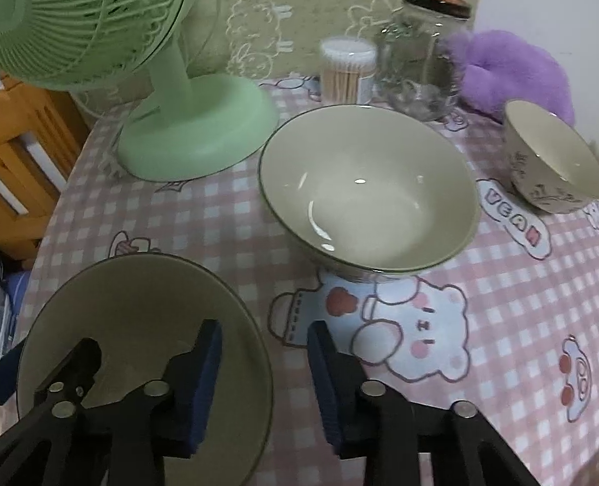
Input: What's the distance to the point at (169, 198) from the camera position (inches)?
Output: Approximately 9.6 inches.
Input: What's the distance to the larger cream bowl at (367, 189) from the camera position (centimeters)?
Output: It's about 21.4 centimeters away.
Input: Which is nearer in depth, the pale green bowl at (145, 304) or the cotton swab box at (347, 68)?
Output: The pale green bowl.
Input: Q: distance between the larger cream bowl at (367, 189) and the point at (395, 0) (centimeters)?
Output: 26.7 centimeters or so.
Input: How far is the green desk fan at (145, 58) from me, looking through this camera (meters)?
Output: 0.150 meters.
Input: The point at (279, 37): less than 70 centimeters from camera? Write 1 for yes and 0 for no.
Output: 1
